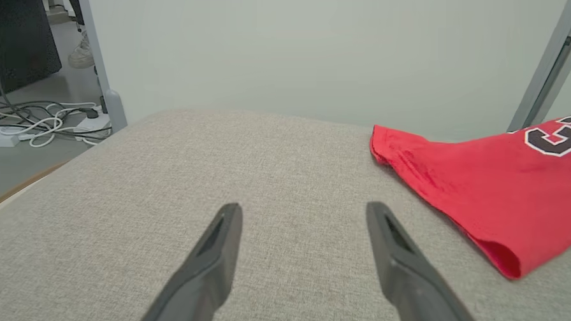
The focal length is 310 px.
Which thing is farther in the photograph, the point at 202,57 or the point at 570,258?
the point at 202,57

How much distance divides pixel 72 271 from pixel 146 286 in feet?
0.182

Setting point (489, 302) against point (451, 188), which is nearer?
point (489, 302)

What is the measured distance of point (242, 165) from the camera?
0.325 metres

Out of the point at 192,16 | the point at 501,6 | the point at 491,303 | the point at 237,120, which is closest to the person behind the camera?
the point at 491,303

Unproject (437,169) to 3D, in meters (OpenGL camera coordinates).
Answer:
(0.145, -0.009, -0.292)

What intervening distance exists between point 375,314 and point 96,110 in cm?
142.7

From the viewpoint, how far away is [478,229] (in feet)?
0.757

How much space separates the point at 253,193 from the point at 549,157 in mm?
284

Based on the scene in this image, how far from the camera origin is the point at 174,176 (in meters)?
0.309

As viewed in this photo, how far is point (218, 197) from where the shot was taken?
278 mm

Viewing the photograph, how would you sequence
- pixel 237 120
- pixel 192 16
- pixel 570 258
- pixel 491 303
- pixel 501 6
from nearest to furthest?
pixel 491 303 < pixel 570 258 < pixel 237 120 < pixel 501 6 < pixel 192 16

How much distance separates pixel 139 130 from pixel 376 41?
480mm

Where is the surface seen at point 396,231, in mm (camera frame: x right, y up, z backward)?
(31, -20, -87)

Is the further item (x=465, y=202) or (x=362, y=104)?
(x=362, y=104)

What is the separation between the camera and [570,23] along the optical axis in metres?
0.541

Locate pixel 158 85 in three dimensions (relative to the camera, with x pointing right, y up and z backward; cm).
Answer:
(-31.7, 18.6, -82.2)

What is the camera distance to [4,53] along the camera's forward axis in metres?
1.282

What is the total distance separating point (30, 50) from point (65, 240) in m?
1.579

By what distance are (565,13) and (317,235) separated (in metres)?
0.662

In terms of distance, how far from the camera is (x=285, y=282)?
0.205 metres

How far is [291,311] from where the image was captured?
0.189 m

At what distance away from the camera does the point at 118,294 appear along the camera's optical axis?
201 millimetres
